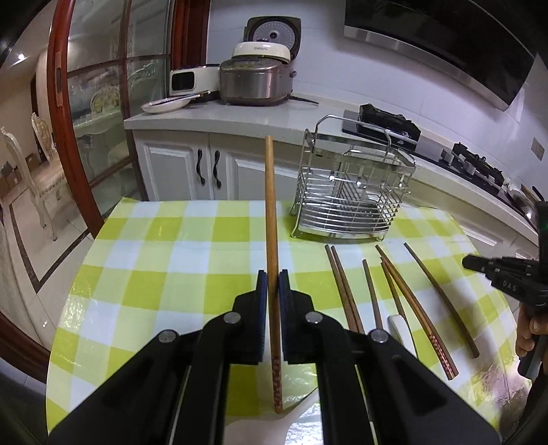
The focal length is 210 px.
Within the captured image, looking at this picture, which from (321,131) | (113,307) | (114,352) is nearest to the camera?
(114,352)

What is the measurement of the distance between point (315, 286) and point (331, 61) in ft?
3.24

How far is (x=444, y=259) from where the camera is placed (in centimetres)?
30.3

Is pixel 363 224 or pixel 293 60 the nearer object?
pixel 363 224

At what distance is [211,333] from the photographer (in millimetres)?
66

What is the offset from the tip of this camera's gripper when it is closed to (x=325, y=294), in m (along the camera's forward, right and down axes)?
(0.117, 0.064, 0.051)

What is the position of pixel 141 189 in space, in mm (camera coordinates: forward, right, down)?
(941, -687, -189)

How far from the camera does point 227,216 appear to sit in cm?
34.5

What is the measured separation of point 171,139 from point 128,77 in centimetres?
49.7

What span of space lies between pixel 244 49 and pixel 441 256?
822 mm

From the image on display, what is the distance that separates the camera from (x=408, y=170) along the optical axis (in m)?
0.23

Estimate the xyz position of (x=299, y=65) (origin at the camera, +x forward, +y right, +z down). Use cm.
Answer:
(79.4, 12.5, -76.1)

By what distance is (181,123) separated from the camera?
0.53 meters

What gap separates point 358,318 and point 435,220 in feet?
1.19

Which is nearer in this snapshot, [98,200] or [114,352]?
[114,352]

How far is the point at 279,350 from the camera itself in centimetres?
11.0

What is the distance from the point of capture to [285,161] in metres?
0.54

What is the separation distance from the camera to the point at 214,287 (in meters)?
0.24

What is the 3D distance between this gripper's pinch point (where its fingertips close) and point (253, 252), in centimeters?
16.3

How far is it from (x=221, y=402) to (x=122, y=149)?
43.33 inches

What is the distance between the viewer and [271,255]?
0.13 m

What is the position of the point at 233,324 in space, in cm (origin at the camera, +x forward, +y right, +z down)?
(7.2, -1.5, 3.7)

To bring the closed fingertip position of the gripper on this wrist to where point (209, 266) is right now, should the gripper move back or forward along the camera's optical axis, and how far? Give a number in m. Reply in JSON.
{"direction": "forward", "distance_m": 0.134}

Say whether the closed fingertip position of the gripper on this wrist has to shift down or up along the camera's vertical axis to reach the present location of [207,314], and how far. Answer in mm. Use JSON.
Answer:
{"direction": "down", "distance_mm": 65}

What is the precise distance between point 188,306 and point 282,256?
14.1 centimetres

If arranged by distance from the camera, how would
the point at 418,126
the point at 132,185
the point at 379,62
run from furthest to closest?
1. the point at 132,185
2. the point at 418,126
3. the point at 379,62

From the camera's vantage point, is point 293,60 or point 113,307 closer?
point 113,307
